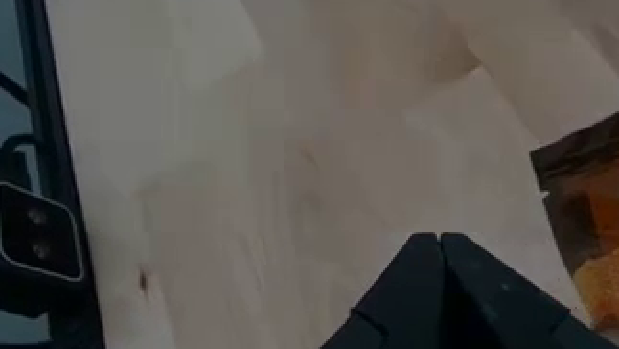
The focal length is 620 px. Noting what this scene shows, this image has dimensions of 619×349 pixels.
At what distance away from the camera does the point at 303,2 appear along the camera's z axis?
0.33 metres

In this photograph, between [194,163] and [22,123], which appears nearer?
[194,163]

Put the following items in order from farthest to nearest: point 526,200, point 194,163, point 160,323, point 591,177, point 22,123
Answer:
point 22,123
point 194,163
point 160,323
point 526,200
point 591,177

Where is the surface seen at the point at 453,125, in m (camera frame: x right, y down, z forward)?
(0.062, -0.021, 0.262)

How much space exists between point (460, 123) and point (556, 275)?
2.99 inches

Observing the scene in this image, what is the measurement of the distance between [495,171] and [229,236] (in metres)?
0.12

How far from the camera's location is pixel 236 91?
321 mm

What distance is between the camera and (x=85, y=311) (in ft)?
0.98

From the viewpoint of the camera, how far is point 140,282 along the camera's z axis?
295mm

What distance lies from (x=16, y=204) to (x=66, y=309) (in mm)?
52

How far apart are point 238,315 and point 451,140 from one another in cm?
11.5

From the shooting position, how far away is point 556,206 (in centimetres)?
12.5

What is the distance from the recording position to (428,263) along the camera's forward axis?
0.09m

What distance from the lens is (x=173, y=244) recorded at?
297 millimetres

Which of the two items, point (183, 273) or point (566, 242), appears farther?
point (183, 273)

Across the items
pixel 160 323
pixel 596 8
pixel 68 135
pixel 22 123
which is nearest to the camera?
pixel 596 8

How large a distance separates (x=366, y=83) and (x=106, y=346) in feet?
0.54

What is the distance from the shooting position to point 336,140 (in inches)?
11.17

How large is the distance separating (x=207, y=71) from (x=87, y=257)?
11.0 cm

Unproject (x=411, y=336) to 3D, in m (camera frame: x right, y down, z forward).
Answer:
(0.011, 0.018, 0.067)

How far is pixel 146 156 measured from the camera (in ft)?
1.07

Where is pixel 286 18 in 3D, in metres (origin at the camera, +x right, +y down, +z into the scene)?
(-0.011, -0.083, 0.329)

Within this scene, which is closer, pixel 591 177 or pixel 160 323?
pixel 591 177
